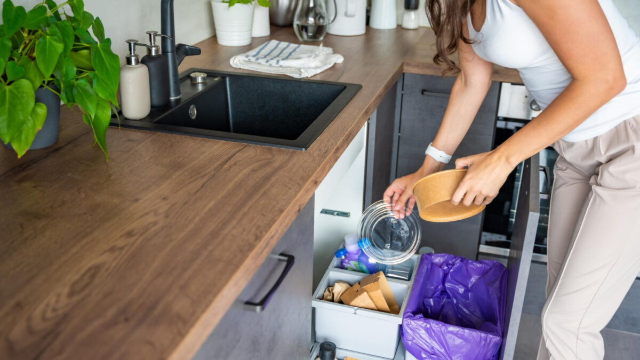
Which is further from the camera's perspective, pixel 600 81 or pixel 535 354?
pixel 535 354

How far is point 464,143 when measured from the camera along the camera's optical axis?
2.05 m

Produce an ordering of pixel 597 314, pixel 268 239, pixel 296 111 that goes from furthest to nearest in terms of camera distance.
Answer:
1. pixel 296 111
2. pixel 597 314
3. pixel 268 239

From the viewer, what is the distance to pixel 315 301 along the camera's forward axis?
1.46 m

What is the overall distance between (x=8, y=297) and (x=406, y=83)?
1.57 meters

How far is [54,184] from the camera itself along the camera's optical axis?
956 mm

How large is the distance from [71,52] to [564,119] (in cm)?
89

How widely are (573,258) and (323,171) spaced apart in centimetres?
59

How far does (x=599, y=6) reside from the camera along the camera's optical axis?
97 cm

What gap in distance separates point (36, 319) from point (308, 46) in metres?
1.56

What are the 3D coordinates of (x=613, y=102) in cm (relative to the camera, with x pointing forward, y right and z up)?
(121, 61, 16)

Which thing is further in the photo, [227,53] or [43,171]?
[227,53]

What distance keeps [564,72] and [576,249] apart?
1.23ft

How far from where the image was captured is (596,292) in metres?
1.25

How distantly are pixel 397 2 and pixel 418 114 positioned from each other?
775 millimetres

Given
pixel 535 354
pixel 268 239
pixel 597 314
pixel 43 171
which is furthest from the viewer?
pixel 535 354

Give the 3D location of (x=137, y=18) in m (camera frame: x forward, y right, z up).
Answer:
(1.68, -0.52, 0.46)

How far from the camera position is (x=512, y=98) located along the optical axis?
1949 millimetres

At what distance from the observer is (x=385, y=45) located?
2182 millimetres

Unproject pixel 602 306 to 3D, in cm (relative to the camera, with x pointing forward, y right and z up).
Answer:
(127, 61, -27)

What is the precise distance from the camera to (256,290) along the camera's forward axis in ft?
2.93

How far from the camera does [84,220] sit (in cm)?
84
